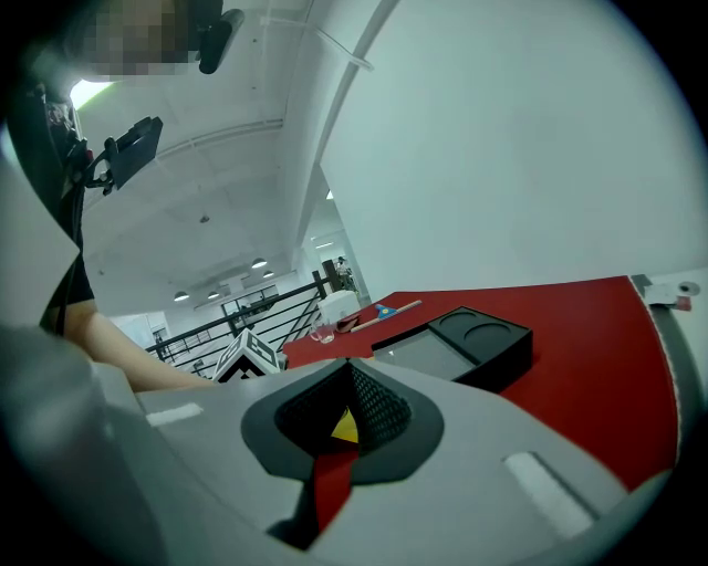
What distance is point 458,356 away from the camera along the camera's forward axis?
0.25 m

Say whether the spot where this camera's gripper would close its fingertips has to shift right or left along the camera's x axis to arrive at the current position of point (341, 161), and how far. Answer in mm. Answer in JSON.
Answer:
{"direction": "left", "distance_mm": 93}

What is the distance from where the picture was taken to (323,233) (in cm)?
489.6

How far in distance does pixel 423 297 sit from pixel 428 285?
0.10 m

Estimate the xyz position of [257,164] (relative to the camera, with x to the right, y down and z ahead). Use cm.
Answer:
(-195.0, -234.4, 270.2)

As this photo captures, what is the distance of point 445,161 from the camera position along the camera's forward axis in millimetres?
536

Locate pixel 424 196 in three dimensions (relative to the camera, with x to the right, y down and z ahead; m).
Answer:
(0.330, -0.391, 0.700)

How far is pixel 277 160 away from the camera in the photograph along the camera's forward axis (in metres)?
2.88

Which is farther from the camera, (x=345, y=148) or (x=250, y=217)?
(x=250, y=217)

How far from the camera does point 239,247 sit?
5.20 metres

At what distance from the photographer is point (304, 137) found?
4.782 ft

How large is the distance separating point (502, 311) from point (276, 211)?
5.63 metres

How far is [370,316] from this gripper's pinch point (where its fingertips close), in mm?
761

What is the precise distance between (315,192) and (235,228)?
3827 mm

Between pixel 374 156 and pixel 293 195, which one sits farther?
pixel 293 195

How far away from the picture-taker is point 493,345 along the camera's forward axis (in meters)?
0.21

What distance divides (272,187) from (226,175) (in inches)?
50.22

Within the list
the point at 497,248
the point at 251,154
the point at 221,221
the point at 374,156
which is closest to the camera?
the point at 497,248

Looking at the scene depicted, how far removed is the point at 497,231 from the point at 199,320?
832.3cm

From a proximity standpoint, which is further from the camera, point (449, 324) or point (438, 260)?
point (438, 260)

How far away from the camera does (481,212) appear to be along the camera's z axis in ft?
1.64

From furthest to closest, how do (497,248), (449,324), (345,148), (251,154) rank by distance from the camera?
(251,154), (345,148), (497,248), (449,324)

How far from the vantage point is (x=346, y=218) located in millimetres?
1464

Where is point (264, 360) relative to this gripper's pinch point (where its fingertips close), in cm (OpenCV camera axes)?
(-10.9, 5.4, 8.5)

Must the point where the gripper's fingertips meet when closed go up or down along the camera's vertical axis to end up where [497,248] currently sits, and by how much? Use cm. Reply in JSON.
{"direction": "up", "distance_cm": 16.9}

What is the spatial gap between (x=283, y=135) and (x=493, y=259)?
314.4 centimetres

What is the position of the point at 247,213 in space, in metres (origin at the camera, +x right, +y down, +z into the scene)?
(-3.048, -1.892, 4.137)
